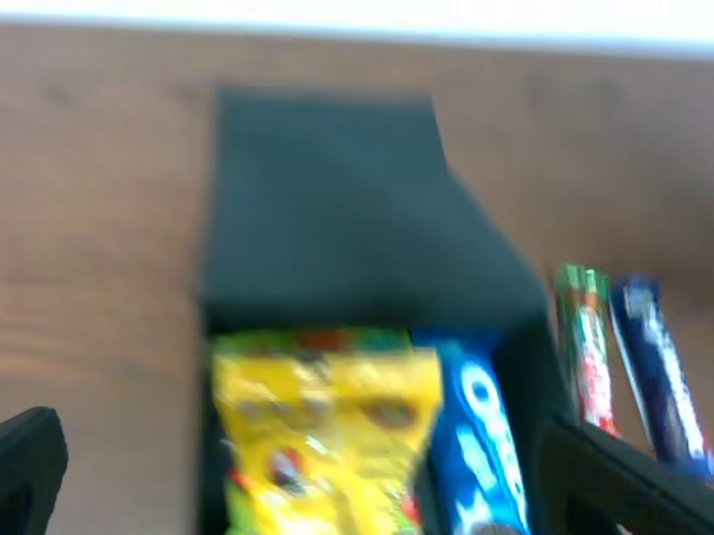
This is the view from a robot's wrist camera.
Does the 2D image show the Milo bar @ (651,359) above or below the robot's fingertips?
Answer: Above.
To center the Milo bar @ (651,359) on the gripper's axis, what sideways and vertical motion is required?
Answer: 246mm right and 138mm down.
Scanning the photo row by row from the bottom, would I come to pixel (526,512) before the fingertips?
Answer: Yes.
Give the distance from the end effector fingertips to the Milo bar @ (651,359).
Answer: 348mm.
